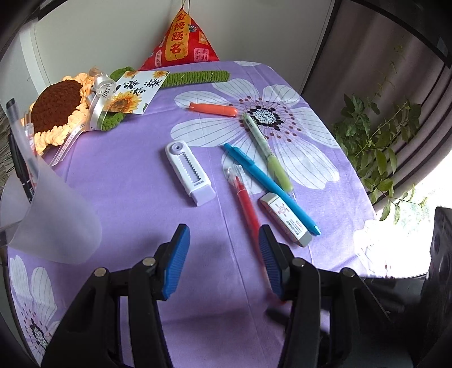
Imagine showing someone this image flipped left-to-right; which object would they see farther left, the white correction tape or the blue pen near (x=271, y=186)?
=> the blue pen
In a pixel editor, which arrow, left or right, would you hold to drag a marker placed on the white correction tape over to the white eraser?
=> right
